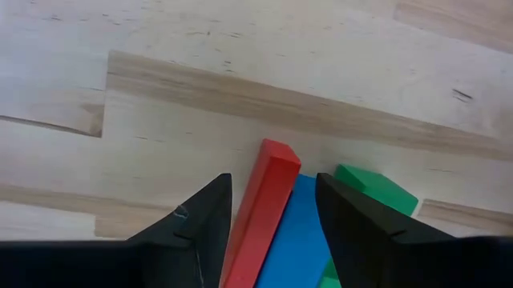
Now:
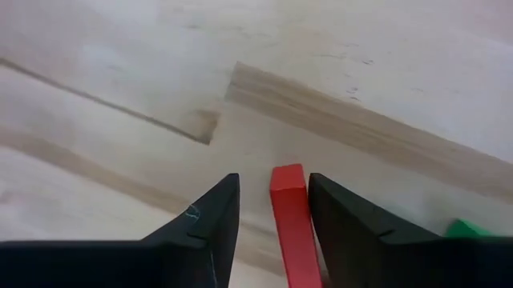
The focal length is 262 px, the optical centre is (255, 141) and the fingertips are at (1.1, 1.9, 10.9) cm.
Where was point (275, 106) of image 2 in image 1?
[158, 88]
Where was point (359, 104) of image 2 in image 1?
[235, 75]
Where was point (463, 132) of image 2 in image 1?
[328, 87]
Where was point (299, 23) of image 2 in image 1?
[162, 5]
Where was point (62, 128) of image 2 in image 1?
out of view
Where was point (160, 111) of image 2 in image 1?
[41, 112]
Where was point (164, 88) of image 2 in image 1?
[39, 87]
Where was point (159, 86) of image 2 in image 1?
[33, 86]
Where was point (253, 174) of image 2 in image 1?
[150, 157]
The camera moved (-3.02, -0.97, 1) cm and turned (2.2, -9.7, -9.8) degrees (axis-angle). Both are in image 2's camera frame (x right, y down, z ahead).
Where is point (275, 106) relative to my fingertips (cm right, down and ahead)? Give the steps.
Same point in image 1: (158, 88)
Lens distortion: small
Corrected for the turn = (158, 88) rotated by (-2.2, 9.7, 9.8) degrees = (215, 89)
Disparity in x = 215 - 275 = -60 px
Pixels from centre = 215 - 255 = -40 px
Depth = (focal length * move right - pixels from centre * move ahead) / disparity = (262 * (-3.02) - (-40) * 1) / (-60) = (-791.24 - (-40)) / (-60) = -751.24 / (-60) = 12.5 cm
Right of the camera = (x - centre x) * depth / focal length = (275 - 255) * 12.5 / 262 = 1.0 cm
Down from the camera = (y - centre y) * depth / focal length = (106 - 141) * 12.5 / 262 = -1.7 cm
Offset = (right, down, depth) - fingertips = (1.0, -1.7, 12.5) - (1.1, 1.9, 10.9) = (-0.1, -3.6, 1.6) cm
If I closed now, would that point be between the fingertips? no
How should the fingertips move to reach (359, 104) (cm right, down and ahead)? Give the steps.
Same point in image 1: (235, 75)
Lens distortion: small
Corrected for the turn = (235, 75) rotated by (-2.2, 9.7, 9.8) degrees = (290, 87)
Disparity in x = 290 - 359 = -69 px
Pixels from centre = 290 - 255 = 35 px
Depth = (focal length * move right - pixels from centre * move ahead) / disparity = (262 * (-3.02) - 35 * 1) / (-69) = (-791.24 - 35) / (-69) = -826.24 / (-69) = 12.0 cm
Right of the camera = (x - centre x) * depth / focal length = (359 - 255) * 12.0 / 262 = 4.8 cm
Down from the camera = (y - centre y) * depth / focal length = (104 - 141) * 12.0 / 262 = -1.7 cm
Offset = (right, down, depth) - fingertips = (4.8, -1.7, 12.0) - (1.1, 1.9, 10.9) = (3.7, -3.6, 1.1) cm
If I closed now, would that point be between the fingertips? no
